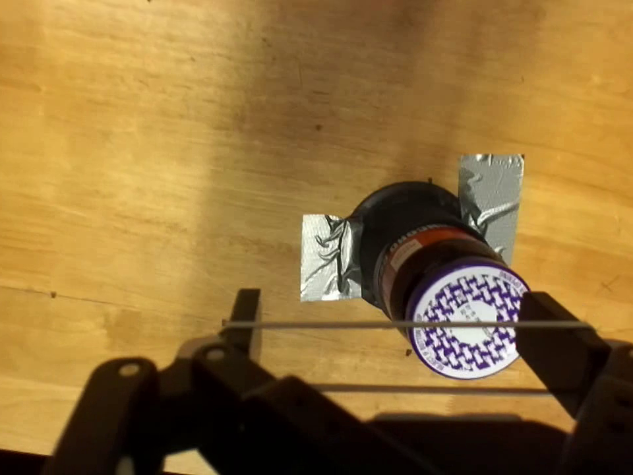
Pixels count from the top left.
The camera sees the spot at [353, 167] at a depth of 36 cm.
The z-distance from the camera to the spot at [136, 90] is 34 cm.
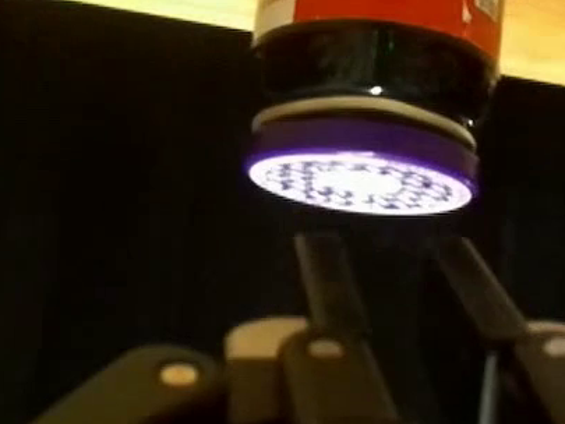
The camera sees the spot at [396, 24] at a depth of 27 cm.
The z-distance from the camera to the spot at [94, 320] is 78 cm.
